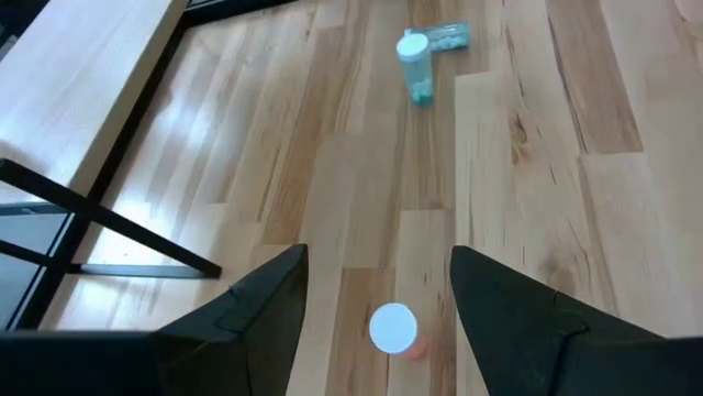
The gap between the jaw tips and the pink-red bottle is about 9.7 cm.
